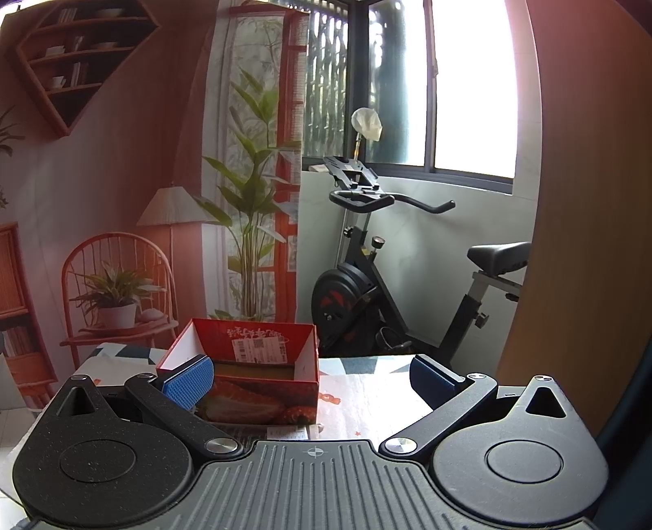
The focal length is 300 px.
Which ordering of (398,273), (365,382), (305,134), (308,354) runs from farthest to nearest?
(305,134)
(398,273)
(365,382)
(308,354)

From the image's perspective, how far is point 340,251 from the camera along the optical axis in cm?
173.9

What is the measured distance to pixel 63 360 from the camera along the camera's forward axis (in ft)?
2.617

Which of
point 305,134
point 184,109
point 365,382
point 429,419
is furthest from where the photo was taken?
point 305,134

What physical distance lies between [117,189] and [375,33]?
1811mm

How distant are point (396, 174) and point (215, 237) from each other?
3.426 feet

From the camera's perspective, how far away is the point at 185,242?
96.8 cm

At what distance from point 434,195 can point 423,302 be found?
50.4cm

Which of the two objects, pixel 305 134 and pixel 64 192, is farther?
pixel 305 134

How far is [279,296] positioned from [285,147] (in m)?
0.593

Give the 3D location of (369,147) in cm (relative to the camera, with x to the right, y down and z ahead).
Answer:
(35.2, -83.8, 170.4)

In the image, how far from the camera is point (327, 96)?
166.9 cm

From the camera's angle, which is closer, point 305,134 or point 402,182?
point 402,182

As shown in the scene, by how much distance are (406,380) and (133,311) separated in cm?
89.8

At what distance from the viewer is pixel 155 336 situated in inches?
39.26

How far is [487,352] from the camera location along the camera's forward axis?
1100 mm

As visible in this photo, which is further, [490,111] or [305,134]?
[305,134]

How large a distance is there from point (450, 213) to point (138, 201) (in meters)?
1.199

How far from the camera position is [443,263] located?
125.8cm

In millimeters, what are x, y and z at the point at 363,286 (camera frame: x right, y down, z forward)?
(221, 6, 1306)

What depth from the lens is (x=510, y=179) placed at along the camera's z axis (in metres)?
1.055

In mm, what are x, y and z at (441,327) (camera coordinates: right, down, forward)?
(594, 195, 1300)

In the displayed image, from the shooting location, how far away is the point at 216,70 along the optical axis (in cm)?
80.8
